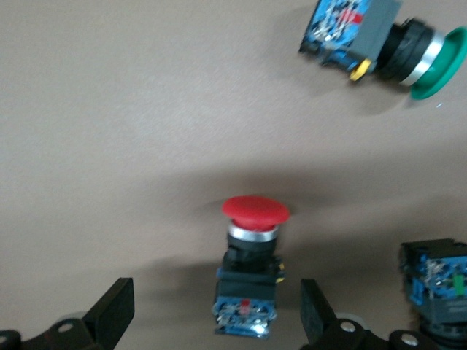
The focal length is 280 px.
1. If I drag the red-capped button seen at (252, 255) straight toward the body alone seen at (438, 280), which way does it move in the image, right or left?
right
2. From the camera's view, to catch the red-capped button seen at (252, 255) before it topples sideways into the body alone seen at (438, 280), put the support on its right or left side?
right
